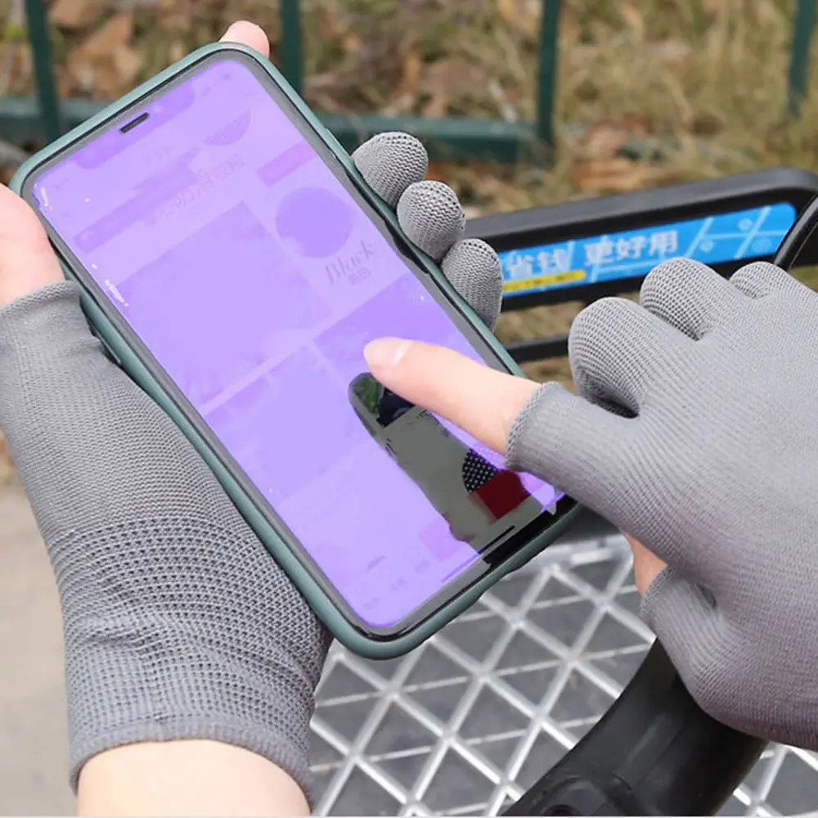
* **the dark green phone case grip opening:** 7.5cm
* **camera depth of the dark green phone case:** 46.4cm
